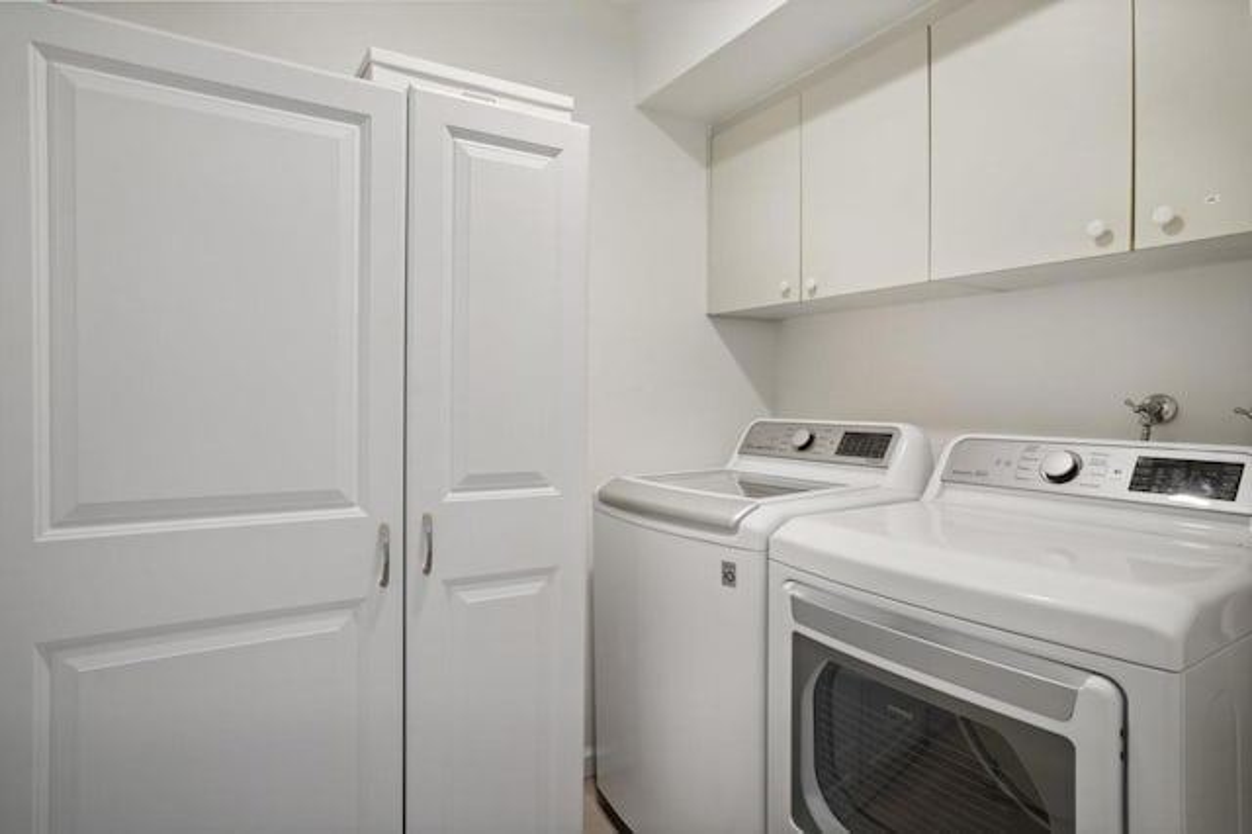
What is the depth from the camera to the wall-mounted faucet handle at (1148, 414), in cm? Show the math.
Opposite edges: (1138, 420), (1178, 403)
True span across the view ~ 10.0 cm
Apparent span = sqrt((1178 - 1138)**2 + (420 - 403)**2) = 43 px
Focal length ~ 660 px
Depth = focal length * true span / apparent span = 660 * 10.0 / 43 = 153.5 cm
